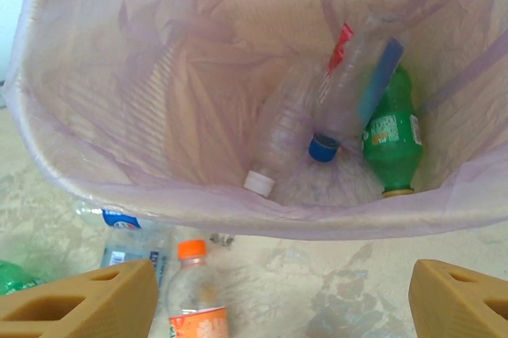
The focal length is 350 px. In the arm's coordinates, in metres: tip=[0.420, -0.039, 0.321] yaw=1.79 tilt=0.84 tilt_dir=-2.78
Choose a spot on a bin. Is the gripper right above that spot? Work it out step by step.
Bin: at (265, 210)
Spot straight below the gripper: (327, 282)
Error right in the picture ≈ -0.007 m
Error up in the picture ≈ 0.019 m
Picture right, in the arm's axes = (cos(yaw), sin(yaw)) = (cos(1.79), sin(1.79)) = (-0.217, 0.976)
Picture up, in the arm's axes = (-sin(yaw), cos(yaw)) = (-0.976, -0.217)
Move = error right × picture right + error up × picture up = -0.007 × (-0.217, 0.976) + 0.019 × (-0.976, -0.217) = (-0.017, -0.011) m
Goal = tip + move = (0.420, -0.039) + (-0.017, -0.011) = (0.403, -0.050) m
Distance to move = √((-0.017)² + (-0.011)²) = 0.02025 m
Lined up (within 0.02 m)? 0.02025 ≥ 0.02, so no
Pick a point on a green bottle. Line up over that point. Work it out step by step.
Green bottle: at (391, 131)
Spot straight below the gripper: (327, 282)
Error right in the picture ≈ 0.073 m
Error up in the picture ≈ 0.145 m
Picture right, in the arm's axes = (cos(yaw), sin(yaw)) = (cos(1.79), sin(1.79)) = (-0.217, 0.976)
Picture up, in the arm's axes = (-sin(yaw), cos(yaw)) = (-0.976, -0.217)
Move = error right × picture right + error up × picture up = 0.073 × (-0.217, 0.976) + 0.145 × (-0.976, -0.217) = (-0.157, 0.040) m
Goal = tip + move = (0.420, -0.039) + (-0.157, 0.040) = (0.263, 0.001) m
Distance to move = √((-0.157)² + 0.040²) = 0.162 m
Lined up to begin with (within 0.02 m)? 0.162 ≥ 0.02, so no
